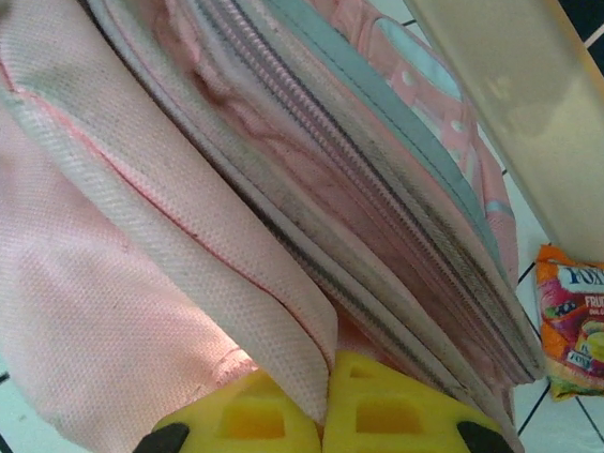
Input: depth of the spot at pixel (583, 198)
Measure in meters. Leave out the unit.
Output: 0.468
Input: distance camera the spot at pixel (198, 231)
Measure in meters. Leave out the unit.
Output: 0.072
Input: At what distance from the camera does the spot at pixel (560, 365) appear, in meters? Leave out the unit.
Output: 0.412
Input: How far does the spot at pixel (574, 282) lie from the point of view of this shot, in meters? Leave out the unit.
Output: 0.432
